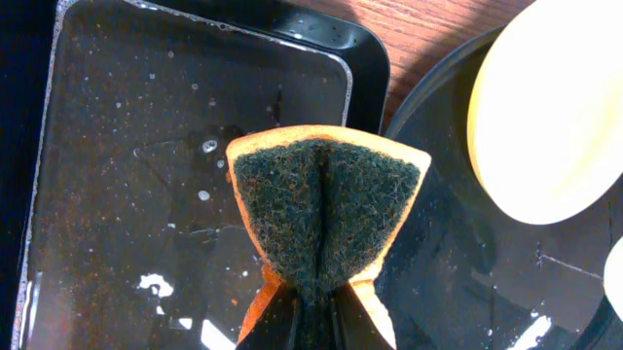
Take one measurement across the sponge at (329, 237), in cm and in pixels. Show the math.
Physical size ~ 4.3 cm
Edge pixels: (237, 198), (382, 259)
Apparent size = sqrt((382 - 237)**2 + (259 - 198)**2) = 157 px
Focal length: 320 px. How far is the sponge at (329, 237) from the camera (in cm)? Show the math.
Distance = focal length * physical size / apparent size = 320 * 4.3 / 157 = 8.8 cm
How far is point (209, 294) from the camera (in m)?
0.203
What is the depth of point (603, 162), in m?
0.274
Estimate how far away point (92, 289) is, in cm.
18.3
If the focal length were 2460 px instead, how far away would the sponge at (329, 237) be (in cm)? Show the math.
Distance = focal length * physical size / apparent size = 2460 * 4.3 / 157 = 67.4 cm
